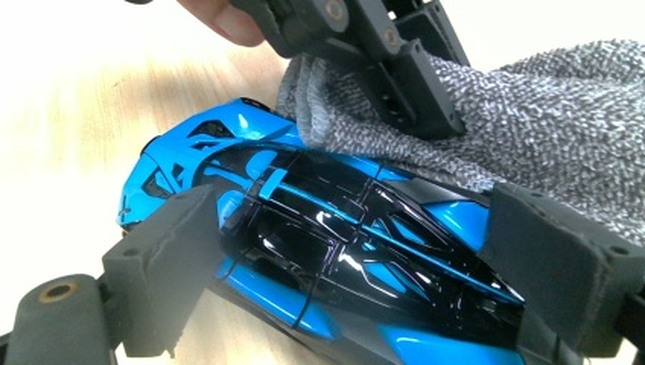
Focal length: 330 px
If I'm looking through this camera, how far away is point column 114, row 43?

About 0.189 meters

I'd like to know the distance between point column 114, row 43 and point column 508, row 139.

About 0.209 meters

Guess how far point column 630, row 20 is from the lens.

About 0.188 meters

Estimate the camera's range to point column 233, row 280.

About 0.092 meters

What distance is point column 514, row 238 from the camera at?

About 0.070 meters

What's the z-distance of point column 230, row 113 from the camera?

About 0.124 meters

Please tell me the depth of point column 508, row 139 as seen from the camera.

About 0.108 meters

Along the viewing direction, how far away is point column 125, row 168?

About 0.146 meters

